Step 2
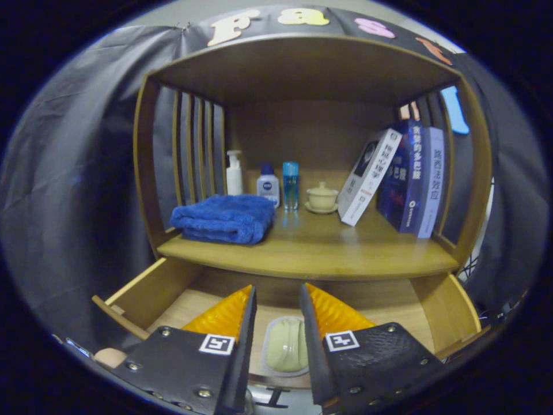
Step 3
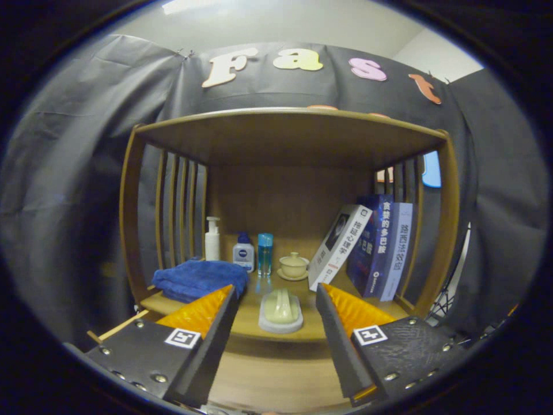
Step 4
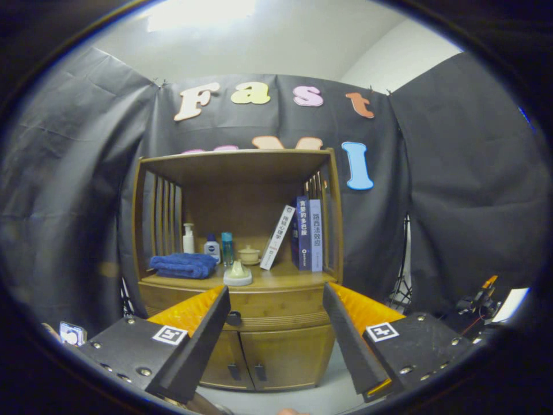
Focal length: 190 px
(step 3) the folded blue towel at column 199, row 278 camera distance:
33 cm
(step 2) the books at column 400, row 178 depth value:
33 cm
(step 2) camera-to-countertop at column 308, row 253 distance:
28 cm
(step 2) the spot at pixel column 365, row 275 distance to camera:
21 cm
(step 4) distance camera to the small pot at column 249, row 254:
65 cm
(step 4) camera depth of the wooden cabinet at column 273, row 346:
37 cm
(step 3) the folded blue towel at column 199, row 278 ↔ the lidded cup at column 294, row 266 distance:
24 cm
